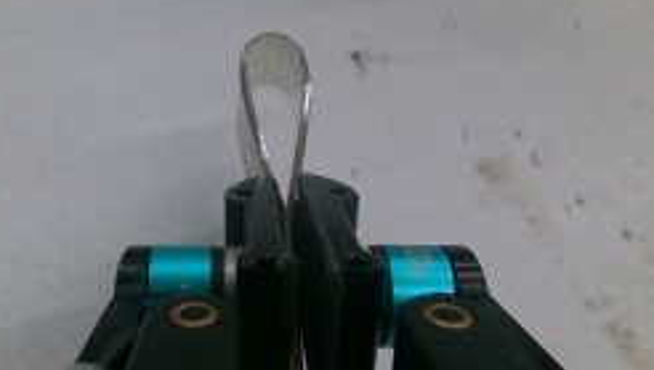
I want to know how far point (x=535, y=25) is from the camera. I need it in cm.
Around 21.3 centimeters
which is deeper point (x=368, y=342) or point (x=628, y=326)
Point (x=628, y=326)
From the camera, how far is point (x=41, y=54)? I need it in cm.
Around 15.2 centimeters
